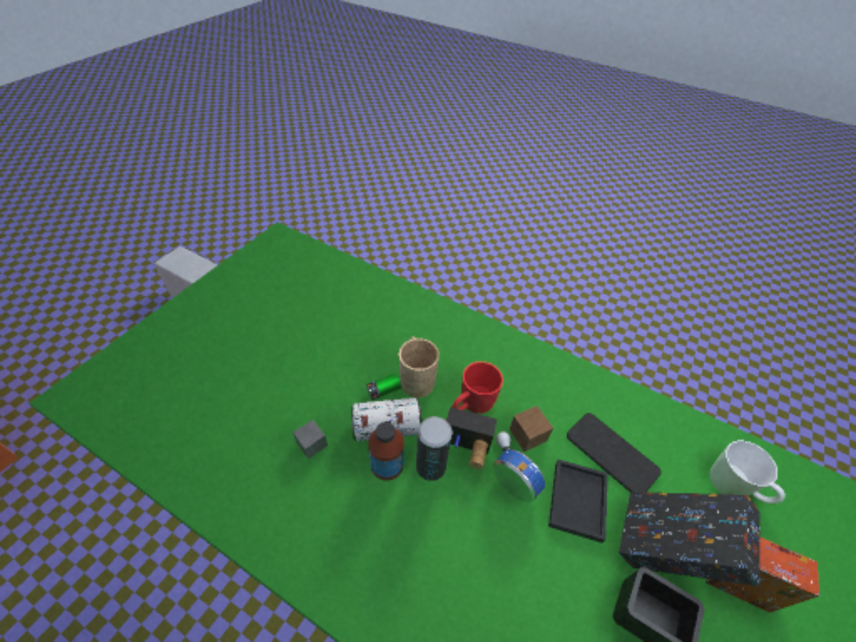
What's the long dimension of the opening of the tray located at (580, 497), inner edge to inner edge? 10.3cm
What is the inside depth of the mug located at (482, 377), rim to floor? 7.1cm
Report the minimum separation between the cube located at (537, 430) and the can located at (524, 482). 4.5cm
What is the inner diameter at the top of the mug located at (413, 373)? 6.7cm
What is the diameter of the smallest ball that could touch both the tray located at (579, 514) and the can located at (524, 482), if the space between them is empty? 2.6cm
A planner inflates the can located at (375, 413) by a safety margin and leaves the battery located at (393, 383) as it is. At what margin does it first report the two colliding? 2.4cm
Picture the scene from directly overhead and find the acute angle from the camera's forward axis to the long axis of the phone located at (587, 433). 45°
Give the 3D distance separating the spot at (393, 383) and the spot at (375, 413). 9.8cm
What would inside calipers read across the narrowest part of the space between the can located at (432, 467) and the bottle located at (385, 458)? 2.2cm
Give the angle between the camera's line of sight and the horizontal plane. 49°
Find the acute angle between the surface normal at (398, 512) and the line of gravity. 0°
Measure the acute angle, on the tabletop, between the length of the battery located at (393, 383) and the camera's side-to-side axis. 27°
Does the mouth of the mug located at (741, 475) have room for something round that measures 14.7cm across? No
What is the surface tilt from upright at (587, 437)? 90°
